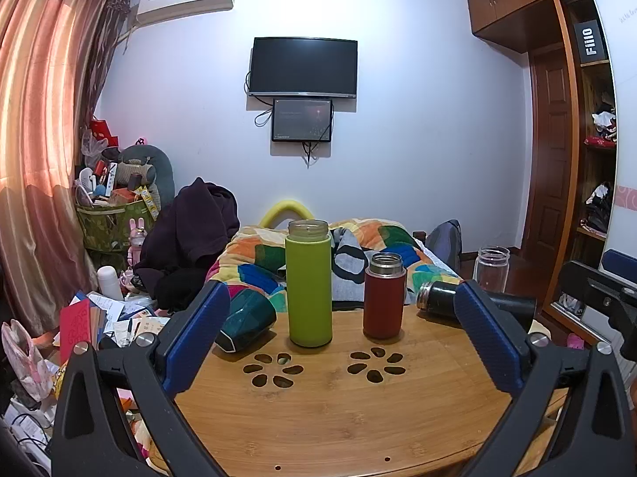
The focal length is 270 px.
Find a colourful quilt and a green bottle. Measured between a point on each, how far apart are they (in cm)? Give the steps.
Colourful quilt: pixel (251, 261), depth ≈ 85.1 cm
Green bottle: pixel (309, 295), depth ≈ 34.2 cm
Gap across the image ≈ 27.2 cm
Depth gap = 85.1 − 34.2 = 50.9 cm
Total distance = √(gap across the image² + depth gap²) = √(27.2² + 50.9²) = 57.7 cm
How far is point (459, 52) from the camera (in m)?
1.862
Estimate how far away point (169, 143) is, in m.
1.636
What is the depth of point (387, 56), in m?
1.782
